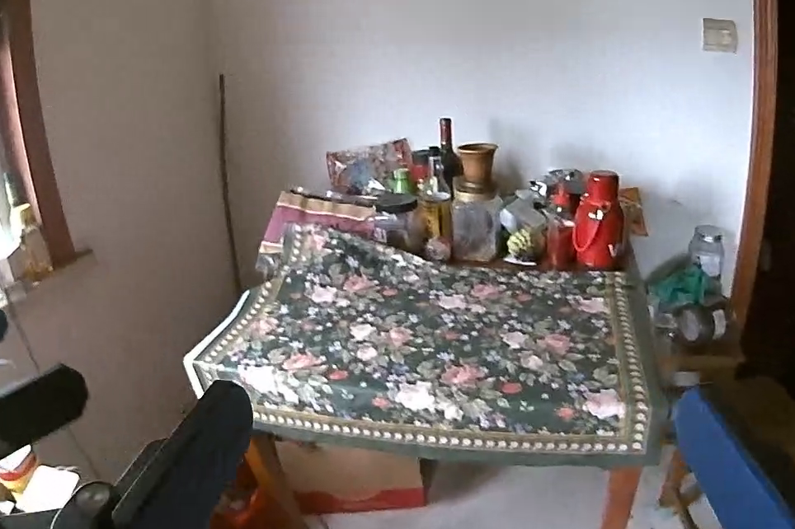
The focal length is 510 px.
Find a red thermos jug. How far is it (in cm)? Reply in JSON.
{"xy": [600, 224], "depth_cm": 95.3}
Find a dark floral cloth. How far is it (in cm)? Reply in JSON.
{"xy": [367, 343], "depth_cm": 81.3}
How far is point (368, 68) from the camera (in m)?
1.290
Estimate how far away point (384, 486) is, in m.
1.226
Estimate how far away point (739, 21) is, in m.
1.037
